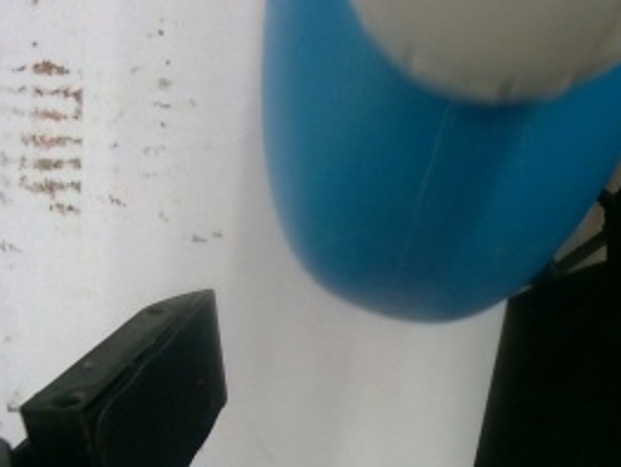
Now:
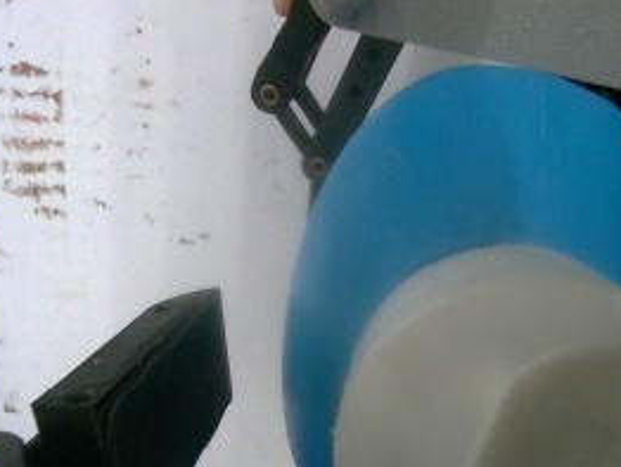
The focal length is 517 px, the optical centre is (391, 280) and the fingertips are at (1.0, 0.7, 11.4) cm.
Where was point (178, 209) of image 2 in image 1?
[193, 207]
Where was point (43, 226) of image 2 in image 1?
[57, 222]
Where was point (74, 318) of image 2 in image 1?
[83, 316]
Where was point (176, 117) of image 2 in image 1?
[193, 116]
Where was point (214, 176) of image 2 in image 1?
[229, 175]
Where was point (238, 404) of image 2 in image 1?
[237, 406]
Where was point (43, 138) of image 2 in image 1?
[62, 136]
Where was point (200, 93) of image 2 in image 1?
[218, 93]
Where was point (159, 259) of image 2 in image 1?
[172, 257]
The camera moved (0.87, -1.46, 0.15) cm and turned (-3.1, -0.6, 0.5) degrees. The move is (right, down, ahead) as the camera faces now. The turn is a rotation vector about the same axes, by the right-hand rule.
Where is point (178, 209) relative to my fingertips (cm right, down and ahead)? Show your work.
Same point in image 1: (193, 207)
Lens distortion: small
With the camera's turn undone = (193, 207) rotated by (3.1, 0.6, -0.5) degrees = (197, 180)
Disparity in y = 180 − 209 = -29 px
Pixels from centre = 180 − 280 = -100 px
Depth = (focal length × move down − pixels from centre × move ahead) ÷ disparity = (517 × (-1.46) − (-100) × 0.15) ÷ (-29) = (-754.82 − (-15)) ÷ (-29) = -739.82 ÷ (-29) = 25.5 cm
Right of the camera = (x − centre x) × depth ÷ focal length = (178 − 391) × 25.5 ÷ 517 = -10.5 cm
Down from the camera = (y − centre y) × depth ÷ focal length = (209 − 280) × 25.5 ÷ 517 = -3.5 cm
Offset = (right, down, depth) − fingertips = (-10.5, -3.5, 25.5) − (1.0, 0.7, 11.4) = (-11.5, -4.2, 14.1) cm
Between the fingers? no
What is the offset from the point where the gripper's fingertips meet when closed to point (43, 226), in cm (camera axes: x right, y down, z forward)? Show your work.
Same point in image 1: (57, 222)
Lens distortion: small
With the camera's turn undone = (57, 222) rotated by (3.1, 0.6, -0.5) degrees = (62, 197)
Disparity in y = 197 − 226 = -29 px
Pixels from centre = 197 − 280 = -83 px
Depth = (focal length × move down − pixels from centre × move ahead) ÷ disparity = (517 × (-1.46) − (-83) × 0.15) ÷ (-29) = (-754.82 − (-12.45)) ÷ (-29) = -742.37 ÷ (-29) = 25.6 cm
Right of the camera ≈ -17.4 cm
Down from the camera ≈ -2.7 cm
Offset = (right, down, depth) − fingertips = (-17.4, -2.7, 25.6) − (1.0, 0.7, 11.4) = (-18.4, -3.4, 14.2) cm
Between the fingers? no
